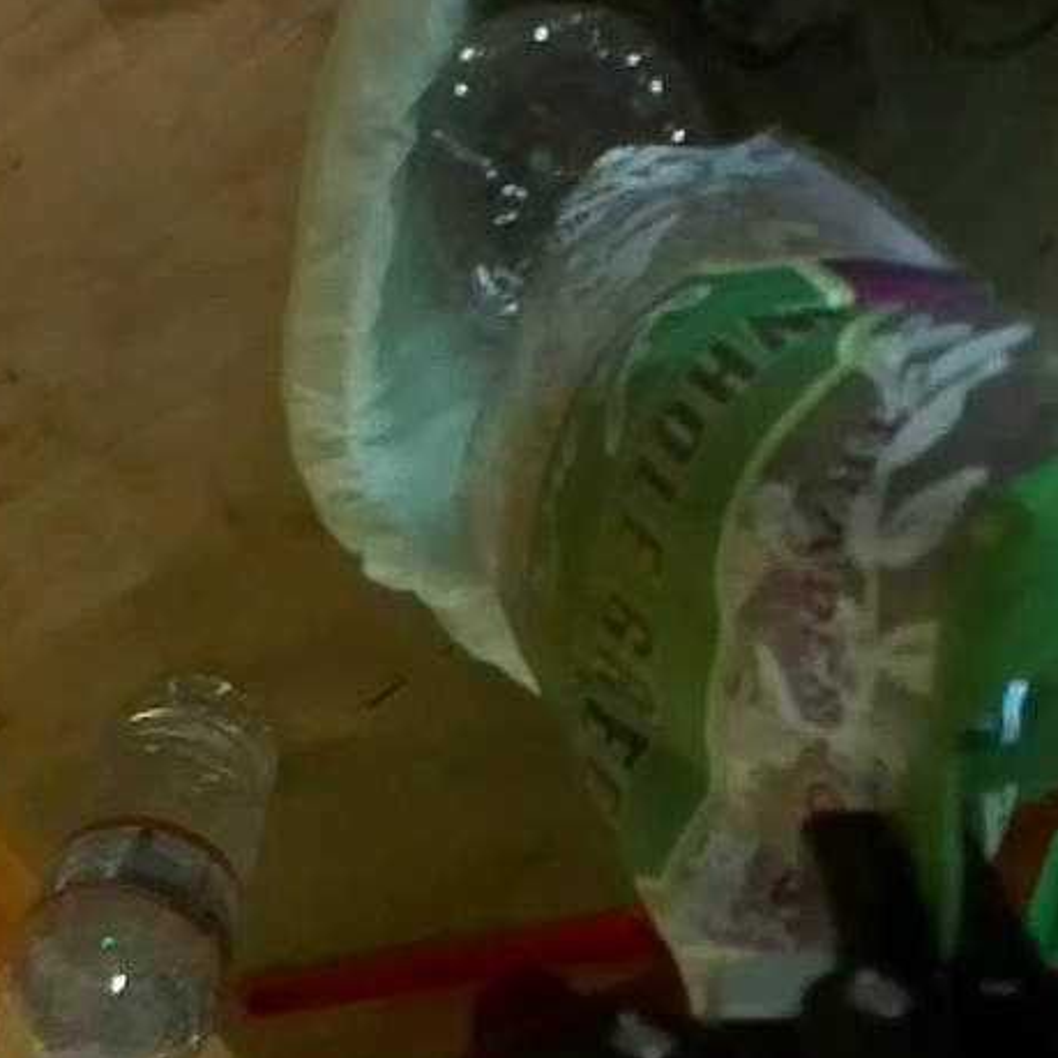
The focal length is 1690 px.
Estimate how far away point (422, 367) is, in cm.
35.6
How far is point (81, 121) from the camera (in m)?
0.510
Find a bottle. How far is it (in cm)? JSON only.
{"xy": [114, 976], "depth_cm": 48.4}
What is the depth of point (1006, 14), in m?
0.427
